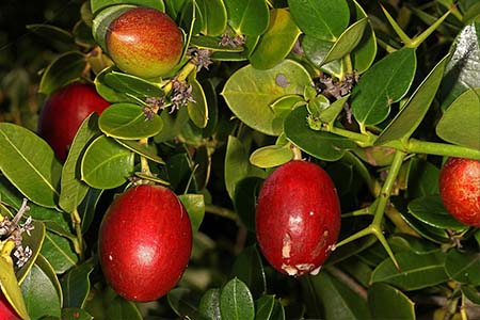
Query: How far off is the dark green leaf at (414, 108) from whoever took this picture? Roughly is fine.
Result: 0.53 metres.
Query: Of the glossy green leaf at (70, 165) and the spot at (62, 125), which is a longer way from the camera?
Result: The spot at (62, 125).
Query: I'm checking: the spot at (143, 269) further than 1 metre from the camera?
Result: No.
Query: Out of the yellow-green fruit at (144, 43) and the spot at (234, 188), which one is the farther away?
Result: The spot at (234, 188).
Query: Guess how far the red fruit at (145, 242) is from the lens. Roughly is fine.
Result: 0.55 metres.
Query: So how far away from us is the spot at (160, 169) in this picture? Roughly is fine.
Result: 0.61 metres.
